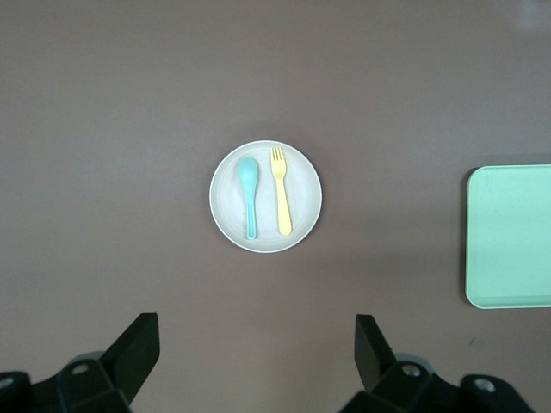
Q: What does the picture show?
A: It shows a robot gripper's view of a tabletop with a small plate of cutlery and a mint green tray.
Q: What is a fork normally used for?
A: Picking up and eating food
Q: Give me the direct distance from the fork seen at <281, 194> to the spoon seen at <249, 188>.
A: That's roughly 6 cm.
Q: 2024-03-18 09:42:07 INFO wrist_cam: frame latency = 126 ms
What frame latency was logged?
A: 126 ms
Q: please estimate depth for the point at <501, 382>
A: Roughly 10 cm from the viewpoint.
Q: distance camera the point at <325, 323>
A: Roughly 62 cm.
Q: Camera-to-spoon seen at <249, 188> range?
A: I'd say 59 cm.
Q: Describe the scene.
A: A round white plate holding a light blue spoon and a yellow fork sits on a plain grey-brown surface. A mint green rectangular tray is partly visible at the right edge. Two black gripper fingers reach in from the bottom of the view.
